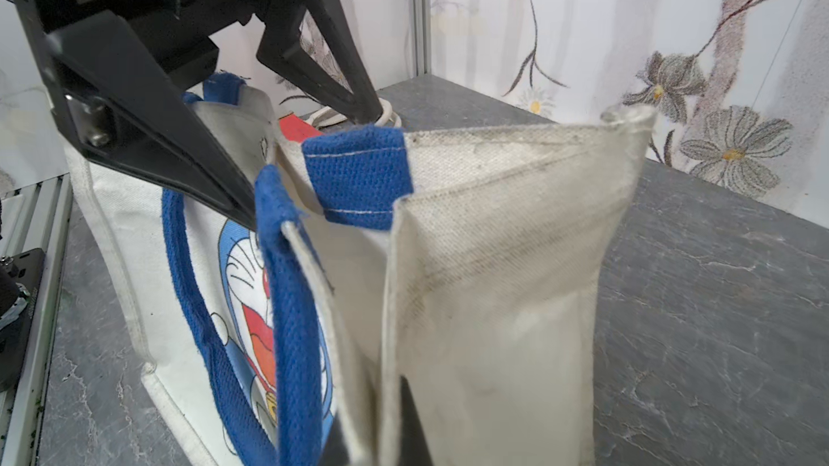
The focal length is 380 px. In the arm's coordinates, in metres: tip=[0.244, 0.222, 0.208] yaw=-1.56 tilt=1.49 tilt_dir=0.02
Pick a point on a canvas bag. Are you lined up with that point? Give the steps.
Canvas bag: pixel (432, 241)
Where the gripper would land, going straight down: (373, 406)
Offset right in the picture ≈ 0.018 m
Offset up in the picture ≈ 0.026 m
Picture right, in the arm's axes = (cos(yaw), sin(yaw)) = (cos(-1.56), sin(-1.56)) = (0.011, -1.000)
Picture up, in the arm's axes = (-sin(yaw), cos(yaw)) = (1.000, 0.011)
Move = offset right × picture right + offset up × picture up = 0.018 × (0.011, -1.000) + 0.026 × (1.000, 0.011) = (0.026, -0.018) m
Goal = tip + move = (0.244, 0.222) + (0.026, -0.018) = (0.270, 0.204) m
Distance to move = √(0.026² + (-0.018)²) = 0.032 m
Lined up (within 0.02 m)? 0.032 ≥ 0.02, so no
